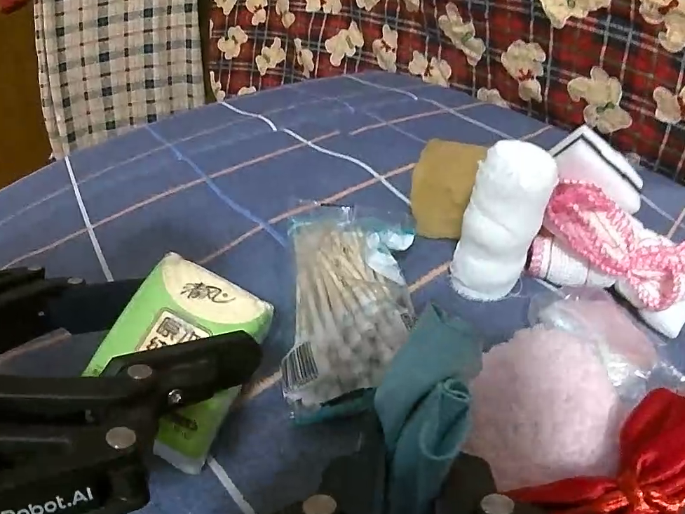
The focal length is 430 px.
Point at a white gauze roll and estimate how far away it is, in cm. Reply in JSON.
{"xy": [514, 182], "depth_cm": 16.6}
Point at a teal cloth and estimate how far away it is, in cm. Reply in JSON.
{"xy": [421, 401], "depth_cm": 9.8}
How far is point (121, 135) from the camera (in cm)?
33.7
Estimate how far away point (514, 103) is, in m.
0.467
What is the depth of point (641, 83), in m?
0.335
